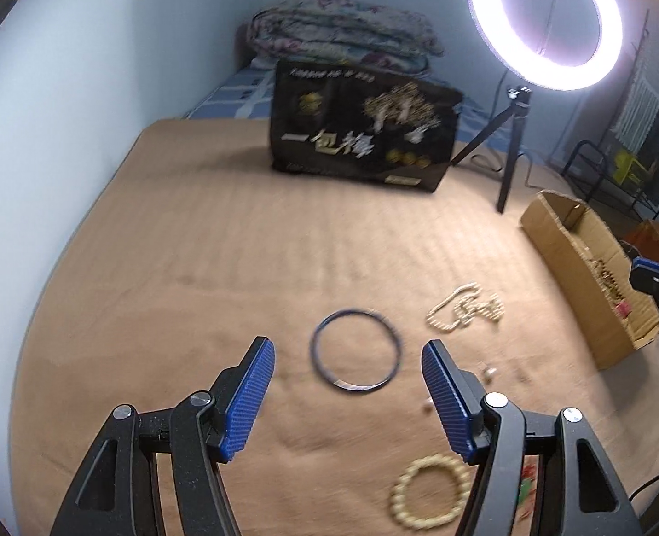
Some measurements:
how much farther point (x=272, y=59) is than point (x=310, y=77) (millimetres): 538
point (x=340, y=412) camera range (millimetres): 178
point (x=393, y=340) depth (millimetres): 219
point (x=443, y=325) z-depth (millimetres): 232
depth to point (x=328, y=406) (millimetres): 181
